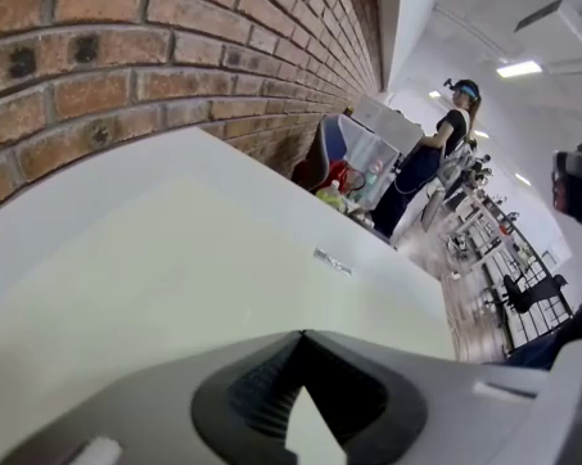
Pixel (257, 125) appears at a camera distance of 58.2 cm.
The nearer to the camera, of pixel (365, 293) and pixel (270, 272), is pixel (270, 272).
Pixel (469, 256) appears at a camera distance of 253.3 cm.
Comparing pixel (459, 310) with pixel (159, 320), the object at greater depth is pixel (459, 310).
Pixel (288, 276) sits 21.3 cm from the camera.
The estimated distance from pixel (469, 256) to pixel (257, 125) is 374.8 cm.
